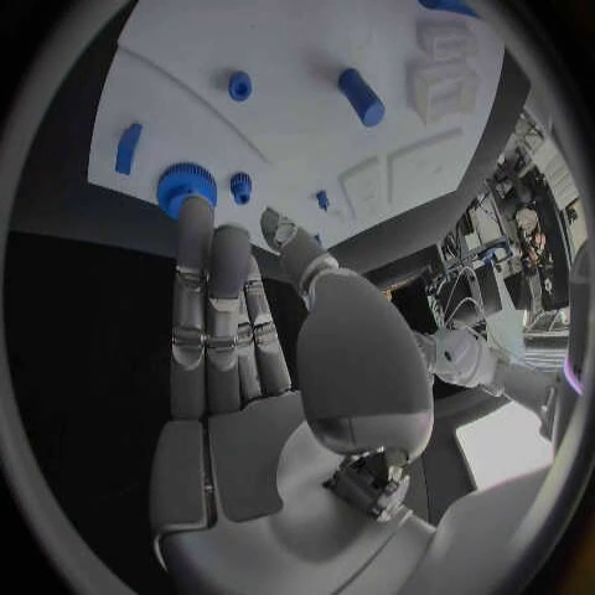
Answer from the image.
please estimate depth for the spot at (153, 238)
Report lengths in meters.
0.177m
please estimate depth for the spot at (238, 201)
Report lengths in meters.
0.145m
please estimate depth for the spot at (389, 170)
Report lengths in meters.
0.168m
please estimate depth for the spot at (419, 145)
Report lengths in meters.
0.131m
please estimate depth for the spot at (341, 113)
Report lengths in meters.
0.101m
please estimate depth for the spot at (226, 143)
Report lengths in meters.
0.108m
